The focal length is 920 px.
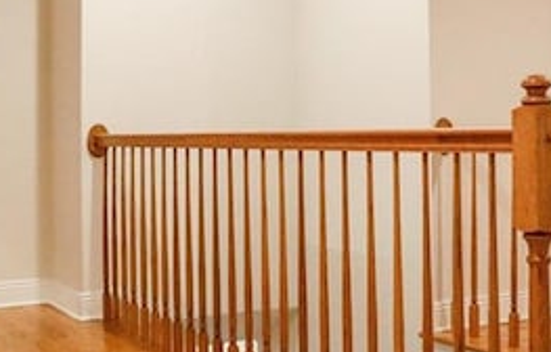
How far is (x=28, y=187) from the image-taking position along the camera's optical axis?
186 inches

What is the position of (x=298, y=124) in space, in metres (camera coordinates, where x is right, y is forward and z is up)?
(0.12, 4.77, 0.27)

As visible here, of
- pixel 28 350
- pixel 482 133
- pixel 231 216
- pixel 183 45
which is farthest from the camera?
pixel 183 45

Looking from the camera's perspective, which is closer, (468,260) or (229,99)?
(468,260)

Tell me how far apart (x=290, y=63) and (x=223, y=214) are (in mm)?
860

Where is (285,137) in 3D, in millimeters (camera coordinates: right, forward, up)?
(32, 2691, 114)

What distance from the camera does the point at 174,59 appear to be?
14.7ft

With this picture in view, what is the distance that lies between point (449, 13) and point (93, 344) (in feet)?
6.61

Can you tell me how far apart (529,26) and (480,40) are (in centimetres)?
32

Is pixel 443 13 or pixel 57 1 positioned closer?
pixel 443 13

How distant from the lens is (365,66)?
4.23 m

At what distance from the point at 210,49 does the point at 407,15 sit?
1.09m

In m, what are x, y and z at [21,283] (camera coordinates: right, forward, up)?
(-1.25, 4.73, -0.53)

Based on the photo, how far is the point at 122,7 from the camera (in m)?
4.34

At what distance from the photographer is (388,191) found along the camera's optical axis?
4115 millimetres

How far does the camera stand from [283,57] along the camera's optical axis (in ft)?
15.6

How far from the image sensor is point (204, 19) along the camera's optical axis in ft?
14.9

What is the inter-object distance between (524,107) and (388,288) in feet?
8.05

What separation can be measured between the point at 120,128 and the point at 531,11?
6.51ft

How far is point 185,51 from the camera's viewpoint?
451 centimetres

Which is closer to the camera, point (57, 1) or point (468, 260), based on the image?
point (468, 260)

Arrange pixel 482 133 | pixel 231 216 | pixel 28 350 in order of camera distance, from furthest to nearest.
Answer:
pixel 28 350 → pixel 231 216 → pixel 482 133

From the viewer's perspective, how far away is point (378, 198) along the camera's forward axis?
4202mm
